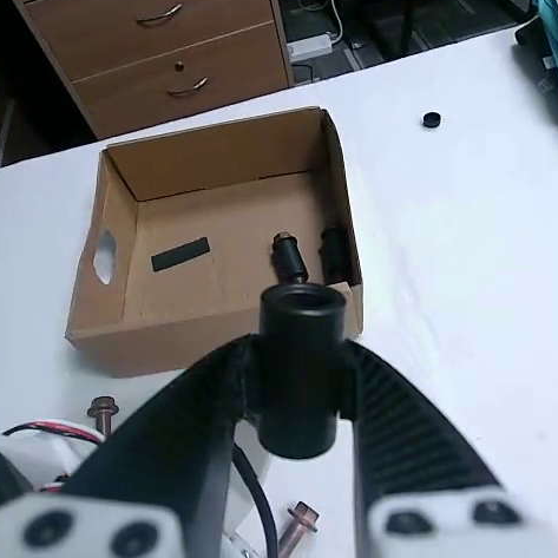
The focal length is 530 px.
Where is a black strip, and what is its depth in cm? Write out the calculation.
Pixel: (182, 254)
Edges: (152, 265), (208, 244)
Apparent size = sqrt((208 - 152)**2 + (265 - 244)**2) = 60 px
Actual size ~ 5.0 cm
Distance from the camera = focal length * actual size / apparent size = 530 * 5.0 / 60 = 44.2 cm
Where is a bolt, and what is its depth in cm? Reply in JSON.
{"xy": [103, 407], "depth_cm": 36.5}
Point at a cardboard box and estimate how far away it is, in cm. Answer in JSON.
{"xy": [237, 183], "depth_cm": 50.1}
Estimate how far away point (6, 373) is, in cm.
41.4
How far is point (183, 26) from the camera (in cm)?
139.5
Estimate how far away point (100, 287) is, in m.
0.400
